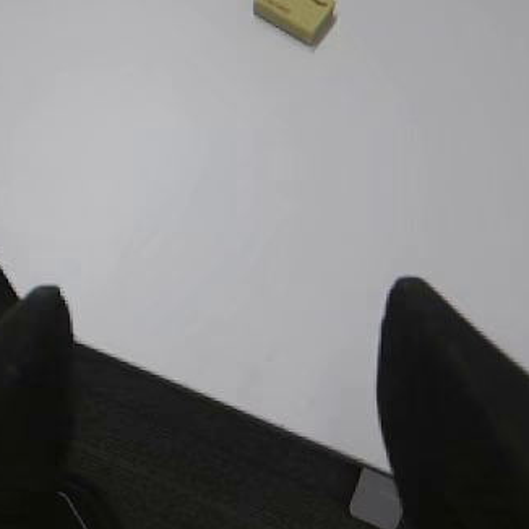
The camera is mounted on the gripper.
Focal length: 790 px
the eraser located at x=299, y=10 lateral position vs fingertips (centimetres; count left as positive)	-3.5
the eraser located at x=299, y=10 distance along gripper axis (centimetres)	25.6
